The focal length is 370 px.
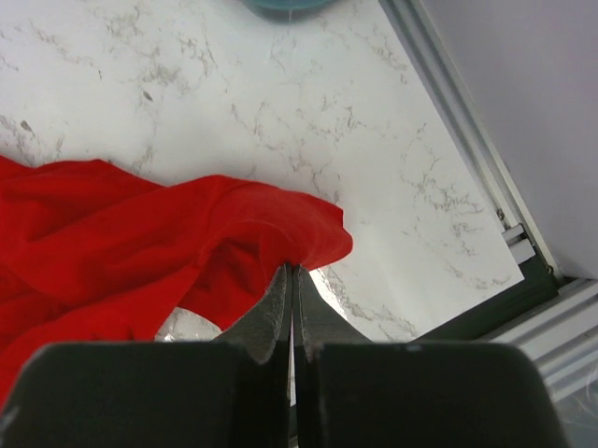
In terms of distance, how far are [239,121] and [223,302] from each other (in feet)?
0.621

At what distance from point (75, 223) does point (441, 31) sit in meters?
0.440

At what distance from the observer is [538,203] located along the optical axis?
0.413 m

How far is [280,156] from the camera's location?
389 millimetres

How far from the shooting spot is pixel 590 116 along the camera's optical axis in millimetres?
319

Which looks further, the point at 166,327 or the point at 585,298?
the point at 585,298

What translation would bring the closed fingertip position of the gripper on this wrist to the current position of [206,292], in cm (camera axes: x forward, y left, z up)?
(20.7, 8.6, -4.5)

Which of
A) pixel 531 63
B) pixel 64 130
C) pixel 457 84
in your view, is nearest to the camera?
pixel 531 63

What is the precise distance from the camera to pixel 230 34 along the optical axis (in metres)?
0.396

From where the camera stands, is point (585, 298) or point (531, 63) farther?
point (585, 298)

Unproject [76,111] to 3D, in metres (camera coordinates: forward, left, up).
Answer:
(0.381, 0.233, 0.120)

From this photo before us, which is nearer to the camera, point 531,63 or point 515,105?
point 531,63

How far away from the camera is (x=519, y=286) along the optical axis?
0.400 metres

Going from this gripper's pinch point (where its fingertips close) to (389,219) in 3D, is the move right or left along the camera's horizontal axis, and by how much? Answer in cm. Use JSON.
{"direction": "right", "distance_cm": 10.0}

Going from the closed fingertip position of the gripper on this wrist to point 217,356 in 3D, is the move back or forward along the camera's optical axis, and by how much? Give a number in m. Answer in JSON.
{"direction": "back", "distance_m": 0.115}

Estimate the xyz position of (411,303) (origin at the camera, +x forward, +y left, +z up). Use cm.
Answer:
(38.7, -12.1, -8.4)

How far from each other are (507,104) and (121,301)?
17.25 inches

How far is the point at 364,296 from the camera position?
0.384 m

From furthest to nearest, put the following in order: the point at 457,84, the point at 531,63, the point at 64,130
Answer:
the point at 457,84, the point at 64,130, the point at 531,63

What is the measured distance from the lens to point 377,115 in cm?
39.8

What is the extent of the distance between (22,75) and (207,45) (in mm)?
196

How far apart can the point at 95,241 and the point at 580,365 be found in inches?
20.04

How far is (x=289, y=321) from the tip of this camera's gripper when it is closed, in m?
0.057

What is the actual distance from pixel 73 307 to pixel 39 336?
3.6 centimetres

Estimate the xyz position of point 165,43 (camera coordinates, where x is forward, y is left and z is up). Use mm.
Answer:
(391, 142, 196)

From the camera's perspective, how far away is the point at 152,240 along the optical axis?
0.342m

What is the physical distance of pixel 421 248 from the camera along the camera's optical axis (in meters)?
0.391
